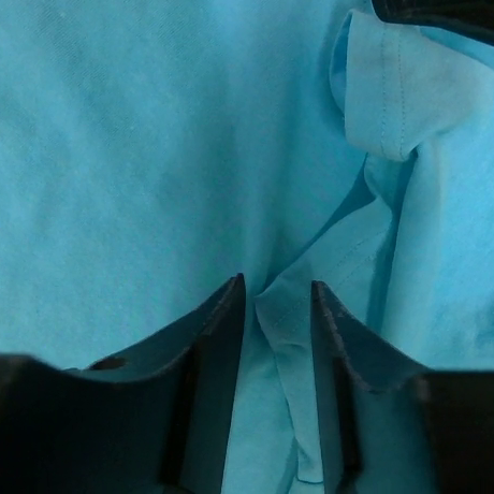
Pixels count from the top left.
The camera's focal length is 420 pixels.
1. What is the separation between the fingertips and the cloth @ [160, 140]? A rough figure will do.
My estimate: 3 inches.
